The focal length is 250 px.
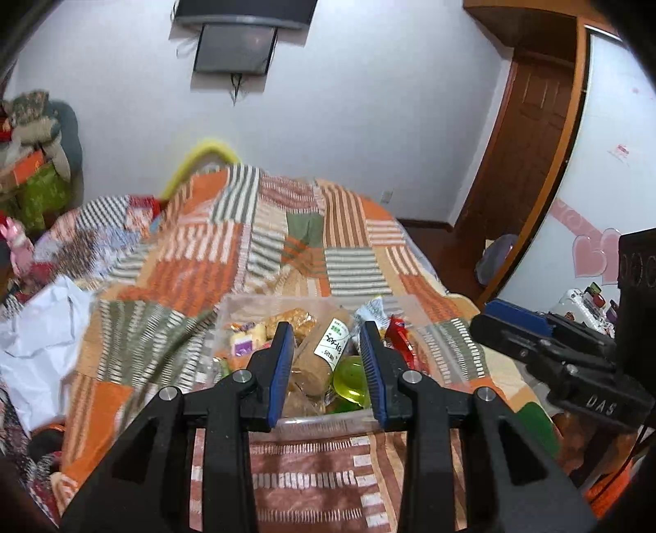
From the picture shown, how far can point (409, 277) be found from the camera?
0.550m

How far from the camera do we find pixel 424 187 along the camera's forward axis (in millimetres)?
1944

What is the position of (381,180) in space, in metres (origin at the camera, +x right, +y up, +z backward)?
(0.391, 0.623, -1.768)

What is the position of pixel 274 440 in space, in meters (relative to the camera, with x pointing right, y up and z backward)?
(-0.055, -0.178, -0.205)

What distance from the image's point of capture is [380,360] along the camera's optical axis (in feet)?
0.292

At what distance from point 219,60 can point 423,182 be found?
5.639 feet

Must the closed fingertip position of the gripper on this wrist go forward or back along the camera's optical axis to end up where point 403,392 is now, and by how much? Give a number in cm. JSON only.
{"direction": "back", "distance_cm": 5.8}

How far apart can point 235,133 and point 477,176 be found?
1.987 metres

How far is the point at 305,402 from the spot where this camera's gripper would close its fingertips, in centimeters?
11.0

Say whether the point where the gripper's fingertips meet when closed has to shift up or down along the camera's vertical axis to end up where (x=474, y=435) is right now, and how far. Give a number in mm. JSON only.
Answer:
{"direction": "down", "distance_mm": 17}

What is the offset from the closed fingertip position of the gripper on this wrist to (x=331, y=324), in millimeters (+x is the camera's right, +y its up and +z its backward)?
(3, -24, -115)

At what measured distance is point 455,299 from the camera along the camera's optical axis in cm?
45.4

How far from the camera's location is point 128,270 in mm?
386

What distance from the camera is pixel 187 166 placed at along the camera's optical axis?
1.193 m

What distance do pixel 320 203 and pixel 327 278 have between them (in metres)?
0.259

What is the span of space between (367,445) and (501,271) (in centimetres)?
134.7

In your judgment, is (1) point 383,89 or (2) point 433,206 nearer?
(1) point 383,89

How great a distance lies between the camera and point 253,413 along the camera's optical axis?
65mm

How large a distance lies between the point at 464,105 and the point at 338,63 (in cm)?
110.9

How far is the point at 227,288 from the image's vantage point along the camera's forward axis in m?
0.413

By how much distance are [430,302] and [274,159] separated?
4.244ft

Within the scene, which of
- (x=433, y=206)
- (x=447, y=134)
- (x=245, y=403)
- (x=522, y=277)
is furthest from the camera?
(x=433, y=206)

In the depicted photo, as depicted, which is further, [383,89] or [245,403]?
[383,89]

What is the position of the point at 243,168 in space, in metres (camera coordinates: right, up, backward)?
(-0.247, 0.279, -0.667)

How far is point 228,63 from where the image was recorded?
87.5 centimetres

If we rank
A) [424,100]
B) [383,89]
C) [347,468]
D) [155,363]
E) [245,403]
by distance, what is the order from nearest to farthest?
1. [245,403]
2. [347,468]
3. [155,363]
4. [383,89]
5. [424,100]

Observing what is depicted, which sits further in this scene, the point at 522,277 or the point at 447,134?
the point at 447,134
